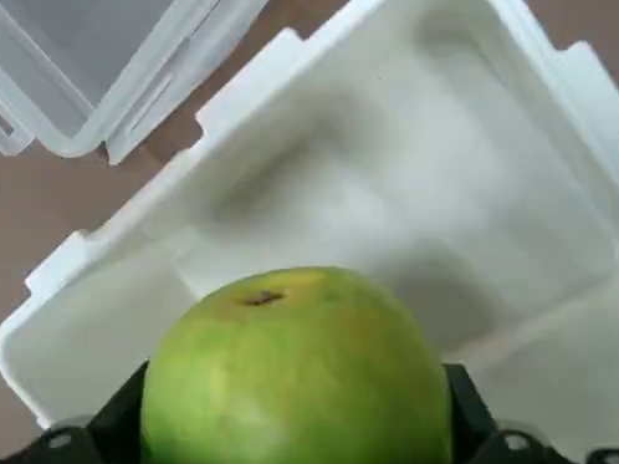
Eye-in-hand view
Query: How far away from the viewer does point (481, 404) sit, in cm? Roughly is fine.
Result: 11 cm.
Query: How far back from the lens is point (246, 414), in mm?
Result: 102 mm.
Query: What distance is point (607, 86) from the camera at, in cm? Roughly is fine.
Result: 10 cm.
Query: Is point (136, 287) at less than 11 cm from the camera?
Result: No.
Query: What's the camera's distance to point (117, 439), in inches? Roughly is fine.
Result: 4 in.
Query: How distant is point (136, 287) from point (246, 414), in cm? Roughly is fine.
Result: 17 cm.
